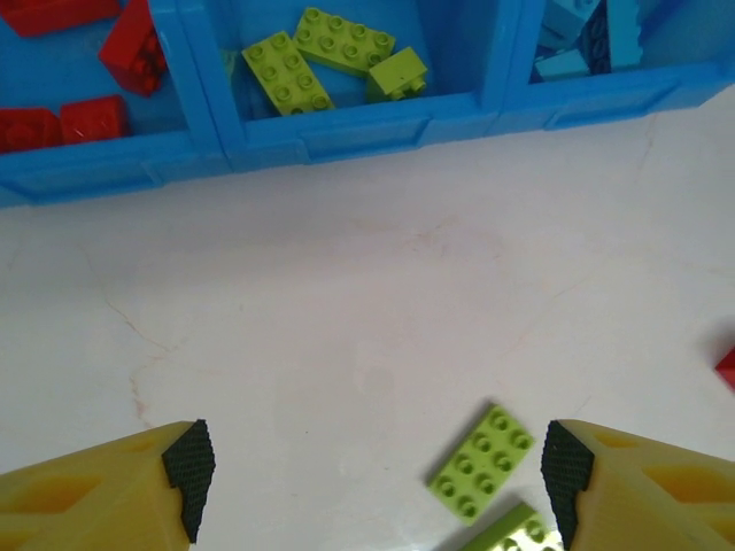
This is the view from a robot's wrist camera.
Q1. For the lime brick at (484, 462) and the red lego at (131, 54), which is farther from the gripper's fingertips?
a: the red lego b: the lime brick
A1. a

Q2. Which is it in the photo: is the red lego at (131, 54) to the left or to the right of the green brick at (281, 71)?
a: right b: left
A2. b

Q3. Does 15 cm of forward motion undershoot the green brick at (281, 71), in terms of where the gripper's fingertips end up?
a: Yes b: No
A3. a

Q4. In the image, is the lime brick at (484, 462) up or down from the green brick at (281, 71)?
a: down b: up
A4. a

